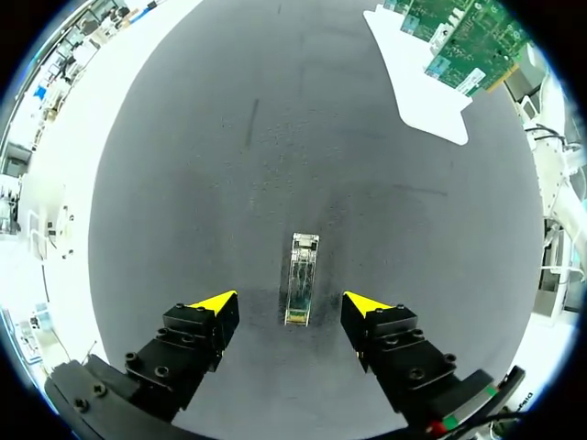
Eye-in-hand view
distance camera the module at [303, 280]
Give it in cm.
11.1 cm
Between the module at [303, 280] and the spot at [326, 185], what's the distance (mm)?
59 mm
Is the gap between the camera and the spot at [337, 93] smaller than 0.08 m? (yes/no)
No
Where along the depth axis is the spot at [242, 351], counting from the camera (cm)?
10.8 cm
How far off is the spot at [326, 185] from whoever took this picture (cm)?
11.7 cm
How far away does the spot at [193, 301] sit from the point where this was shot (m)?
0.111 m
